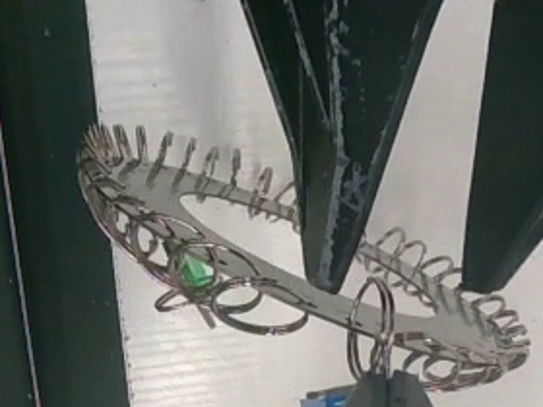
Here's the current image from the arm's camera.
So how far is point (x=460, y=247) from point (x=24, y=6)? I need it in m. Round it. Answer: 0.20 metres
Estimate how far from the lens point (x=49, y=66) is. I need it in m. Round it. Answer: 0.31 metres
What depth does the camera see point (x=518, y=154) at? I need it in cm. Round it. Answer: 15 centimetres
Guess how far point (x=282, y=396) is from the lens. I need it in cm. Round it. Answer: 34 centimetres
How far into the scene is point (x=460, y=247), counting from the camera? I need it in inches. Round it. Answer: 14 inches
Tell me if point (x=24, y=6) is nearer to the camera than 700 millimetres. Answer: Yes
